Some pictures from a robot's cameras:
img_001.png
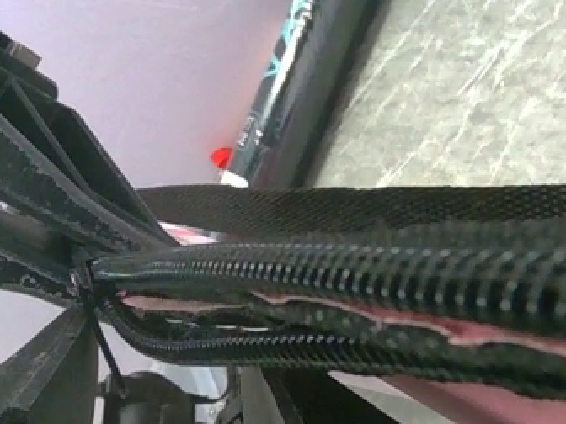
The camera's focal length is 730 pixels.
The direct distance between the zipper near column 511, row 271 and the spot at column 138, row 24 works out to 63cm.
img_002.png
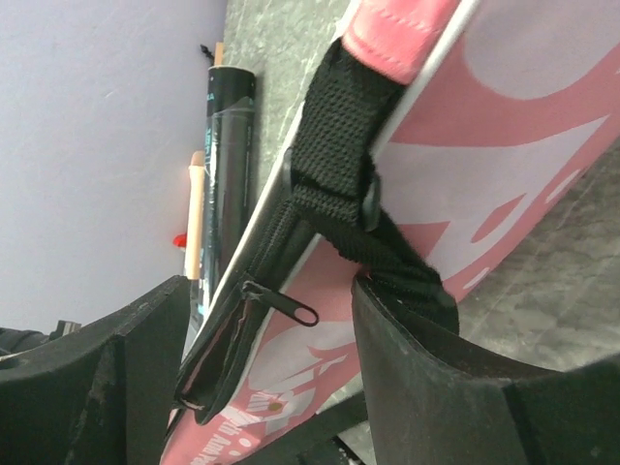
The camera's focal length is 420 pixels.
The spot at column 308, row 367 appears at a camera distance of 21cm.
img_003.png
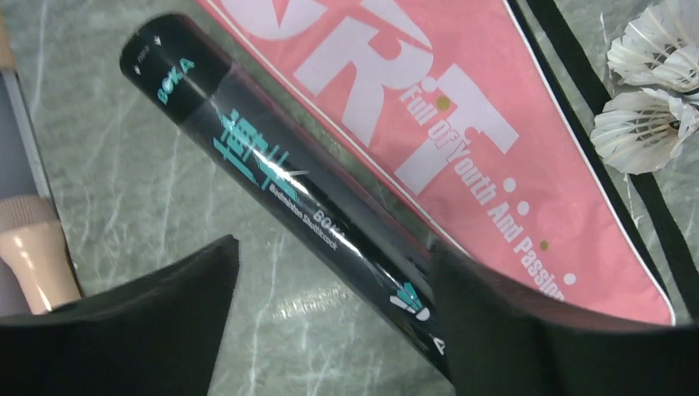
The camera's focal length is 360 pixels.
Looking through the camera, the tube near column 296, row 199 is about 25cm away.
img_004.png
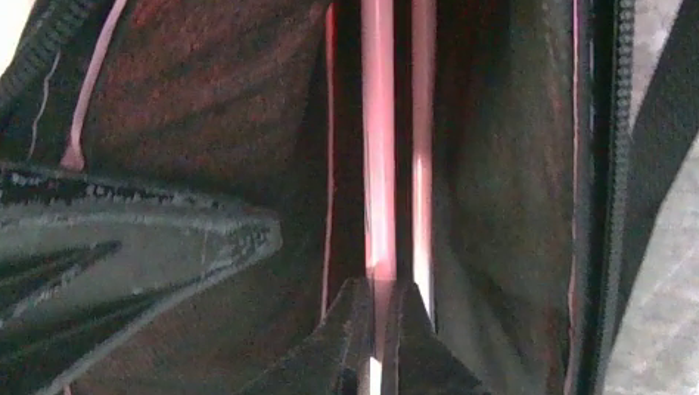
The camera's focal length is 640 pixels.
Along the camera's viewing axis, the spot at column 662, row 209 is 22cm out.
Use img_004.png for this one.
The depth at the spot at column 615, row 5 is 9cm.
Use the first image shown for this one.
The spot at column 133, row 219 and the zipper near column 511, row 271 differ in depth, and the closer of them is the zipper near column 511, row 271.
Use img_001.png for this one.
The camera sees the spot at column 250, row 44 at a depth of 71cm.
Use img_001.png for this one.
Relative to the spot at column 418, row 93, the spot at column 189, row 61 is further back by 16cm.
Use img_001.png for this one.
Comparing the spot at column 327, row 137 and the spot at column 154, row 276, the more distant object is the spot at column 327, row 137.
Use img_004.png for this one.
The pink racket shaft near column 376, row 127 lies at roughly 13cm from the camera.
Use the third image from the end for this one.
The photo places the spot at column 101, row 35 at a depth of 64cm.
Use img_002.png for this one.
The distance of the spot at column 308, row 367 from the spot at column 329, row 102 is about 15cm.
